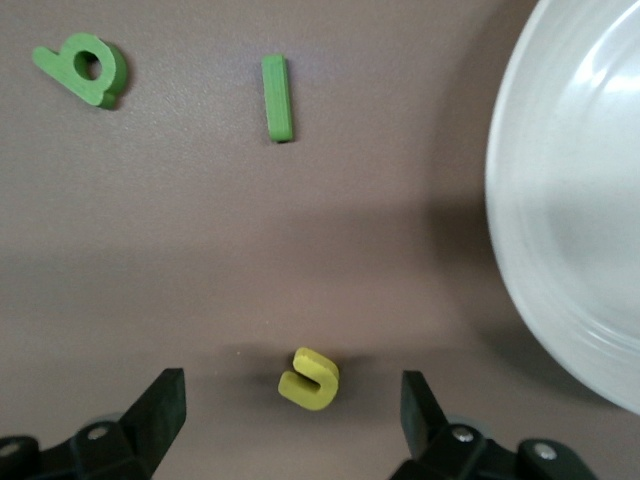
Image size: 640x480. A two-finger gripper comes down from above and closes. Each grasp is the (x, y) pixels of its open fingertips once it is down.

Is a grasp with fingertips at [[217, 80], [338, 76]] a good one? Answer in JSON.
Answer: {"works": true}

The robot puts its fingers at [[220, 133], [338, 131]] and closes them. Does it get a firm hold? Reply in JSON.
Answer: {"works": false, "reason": "slips"}

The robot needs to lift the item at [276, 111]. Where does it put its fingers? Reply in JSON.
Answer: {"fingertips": [[242, 99], [314, 91]]}

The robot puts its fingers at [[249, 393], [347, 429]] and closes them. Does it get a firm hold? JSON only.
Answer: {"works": false, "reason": "slips"}

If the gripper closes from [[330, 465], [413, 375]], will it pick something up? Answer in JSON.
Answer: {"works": false, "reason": "misses"}

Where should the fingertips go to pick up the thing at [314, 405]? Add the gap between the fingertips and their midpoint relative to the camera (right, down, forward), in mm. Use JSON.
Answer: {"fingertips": [[265, 355], [356, 400]], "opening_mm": 46, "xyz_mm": [-5, 62, 176]}

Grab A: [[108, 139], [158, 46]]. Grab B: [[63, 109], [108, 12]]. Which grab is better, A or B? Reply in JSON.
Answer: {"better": "B", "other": "slips"}

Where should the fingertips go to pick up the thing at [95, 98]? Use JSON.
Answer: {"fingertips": [[63, 112], [113, 11]]}

